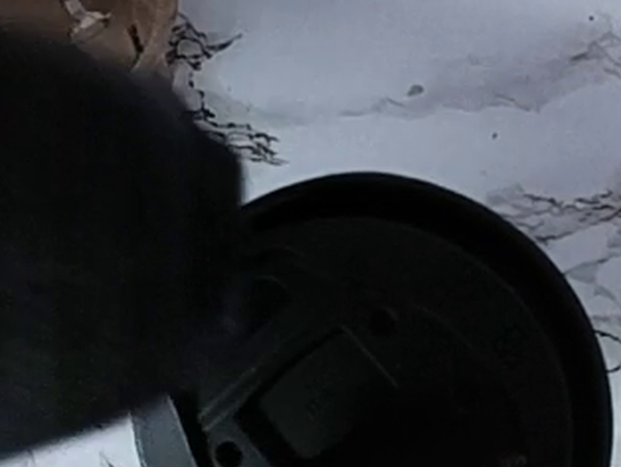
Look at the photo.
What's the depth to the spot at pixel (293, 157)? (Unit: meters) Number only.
0.251
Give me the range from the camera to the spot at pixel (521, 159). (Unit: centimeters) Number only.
22.8
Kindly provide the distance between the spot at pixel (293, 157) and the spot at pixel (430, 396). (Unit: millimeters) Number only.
162
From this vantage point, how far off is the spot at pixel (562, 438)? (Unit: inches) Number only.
3.9
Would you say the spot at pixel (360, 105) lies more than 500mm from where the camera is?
No.
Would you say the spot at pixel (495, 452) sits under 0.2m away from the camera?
Yes.
